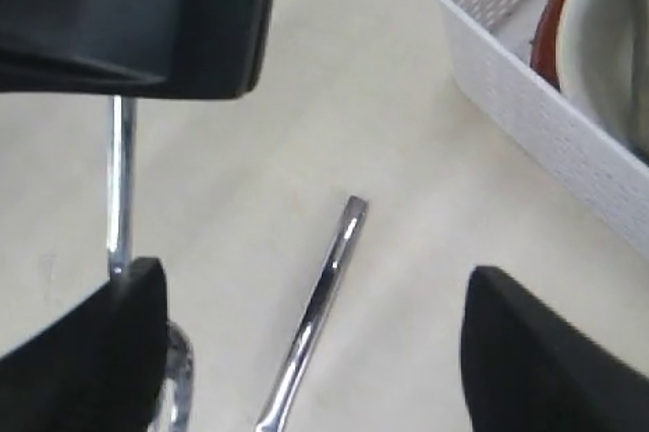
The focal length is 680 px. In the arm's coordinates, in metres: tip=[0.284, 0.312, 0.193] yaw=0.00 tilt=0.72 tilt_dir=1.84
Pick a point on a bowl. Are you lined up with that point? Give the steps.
Bowl: pixel (592, 13)
Spot straight below the gripper: (393, 357)
Gap right in the image ≈ 0.085 m
Gap up in the image ≈ 0.125 m
Image right, in the arm's axes = (cos(yaw), sin(yaw)) = (cos(0.00), sin(0.00)) = (1.000, 0.000)
Image up, in the arm's axes = (-sin(yaw), cos(yaw)) = (0.000, 1.000)
Move = gap right × image right + gap up × image up = 0.085 × (1.000, 0.000) + 0.125 × (0.000, 1.000) = (0.085, 0.125) m
New position = tip + move = (0.284, 0.312) + (0.085, 0.125) = (0.369, 0.437) m
Distance to move = √(0.085² + 0.125²) = 0.151 m
Lined up (within 0.02 m)? 0.151 ≥ 0.02, so no
